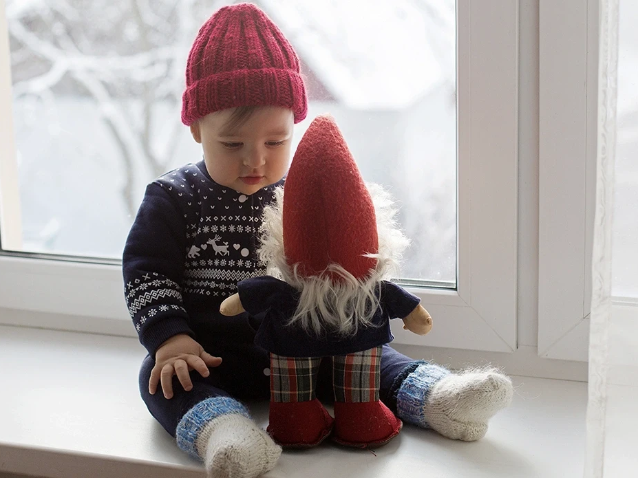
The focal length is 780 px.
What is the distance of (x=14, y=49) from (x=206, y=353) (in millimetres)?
662

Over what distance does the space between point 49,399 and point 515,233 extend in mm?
633

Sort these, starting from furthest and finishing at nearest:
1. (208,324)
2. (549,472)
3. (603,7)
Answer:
1. (208,324)
2. (549,472)
3. (603,7)

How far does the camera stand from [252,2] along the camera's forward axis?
3.73ft

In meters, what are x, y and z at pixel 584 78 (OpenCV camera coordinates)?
(0.32, -0.19, 0.93)

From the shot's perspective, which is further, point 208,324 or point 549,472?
point 208,324

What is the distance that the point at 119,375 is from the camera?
1083 millimetres

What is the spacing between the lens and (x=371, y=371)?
83 centimetres

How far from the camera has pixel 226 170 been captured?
3.06 ft

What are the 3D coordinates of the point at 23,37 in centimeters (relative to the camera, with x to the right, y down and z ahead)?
(-47, -32, 126)

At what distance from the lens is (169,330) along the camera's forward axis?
2.91 feet

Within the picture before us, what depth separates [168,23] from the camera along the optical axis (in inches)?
46.2

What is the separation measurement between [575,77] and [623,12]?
31 cm

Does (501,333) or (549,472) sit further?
(501,333)

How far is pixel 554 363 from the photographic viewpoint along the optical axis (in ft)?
3.38

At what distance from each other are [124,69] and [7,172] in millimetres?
281

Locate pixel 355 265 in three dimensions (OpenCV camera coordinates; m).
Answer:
(0.04, 0.03, 0.79)

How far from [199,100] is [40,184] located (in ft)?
1.70

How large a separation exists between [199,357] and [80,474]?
0.18 meters

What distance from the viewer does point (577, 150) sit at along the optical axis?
3.11ft

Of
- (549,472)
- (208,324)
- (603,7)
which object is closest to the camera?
(603,7)

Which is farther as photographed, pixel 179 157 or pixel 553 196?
pixel 179 157

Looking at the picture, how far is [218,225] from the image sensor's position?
0.96 metres
